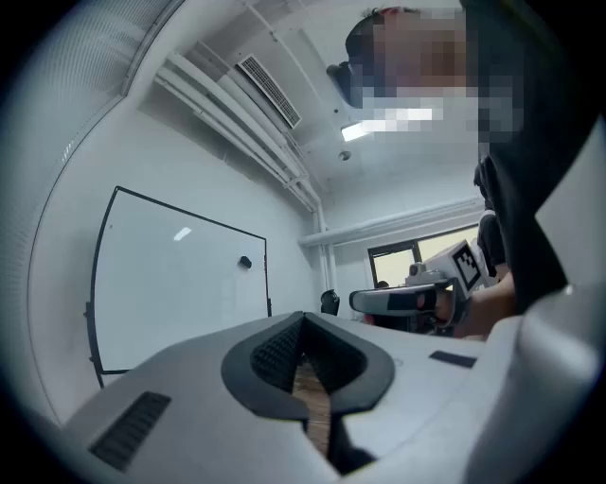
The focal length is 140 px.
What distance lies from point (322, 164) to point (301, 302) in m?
2.617

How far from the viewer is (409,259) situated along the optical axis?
243.0 cm

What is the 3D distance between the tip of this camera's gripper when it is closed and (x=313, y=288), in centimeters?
286.0

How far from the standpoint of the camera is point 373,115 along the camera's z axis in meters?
1.248

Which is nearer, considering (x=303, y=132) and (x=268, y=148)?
(x=268, y=148)

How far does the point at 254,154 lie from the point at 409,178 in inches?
110.37

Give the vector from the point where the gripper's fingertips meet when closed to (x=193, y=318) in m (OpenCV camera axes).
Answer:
(-0.670, 0.403, 0.560)

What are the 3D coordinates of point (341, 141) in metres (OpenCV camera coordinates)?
(0.643, -1.755, 2.137)

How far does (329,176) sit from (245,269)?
104.05 inches

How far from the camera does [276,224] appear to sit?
2.219 metres

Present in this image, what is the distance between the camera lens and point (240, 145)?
1.391 m

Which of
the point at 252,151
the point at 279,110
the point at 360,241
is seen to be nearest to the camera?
the point at 279,110

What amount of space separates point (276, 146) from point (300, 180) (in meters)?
0.651

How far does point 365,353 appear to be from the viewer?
5.3 centimetres

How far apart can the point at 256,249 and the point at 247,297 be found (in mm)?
442

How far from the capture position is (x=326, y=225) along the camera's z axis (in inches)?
103.92

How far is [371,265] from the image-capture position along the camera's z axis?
2.536 meters

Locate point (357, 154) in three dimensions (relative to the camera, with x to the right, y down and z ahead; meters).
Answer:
(1.012, -1.673, 2.381)

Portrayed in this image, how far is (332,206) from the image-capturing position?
9.443 ft

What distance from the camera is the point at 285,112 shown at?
1.240 m

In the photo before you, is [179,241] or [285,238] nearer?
[179,241]

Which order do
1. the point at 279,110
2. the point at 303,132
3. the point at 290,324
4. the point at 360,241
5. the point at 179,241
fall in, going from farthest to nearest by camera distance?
the point at 360,241 > the point at 303,132 > the point at 279,110 > the point at 179,241 > the point at 290,324

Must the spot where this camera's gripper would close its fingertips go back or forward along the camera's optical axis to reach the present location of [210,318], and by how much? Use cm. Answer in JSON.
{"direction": "forward", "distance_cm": 65.7}

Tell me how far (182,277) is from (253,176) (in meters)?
1.726

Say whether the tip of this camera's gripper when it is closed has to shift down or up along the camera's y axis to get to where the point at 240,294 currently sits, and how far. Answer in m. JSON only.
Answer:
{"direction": "down", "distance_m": 0.359}

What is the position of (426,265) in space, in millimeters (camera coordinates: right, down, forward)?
(185, 35, 177)

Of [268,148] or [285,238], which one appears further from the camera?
[285,238]
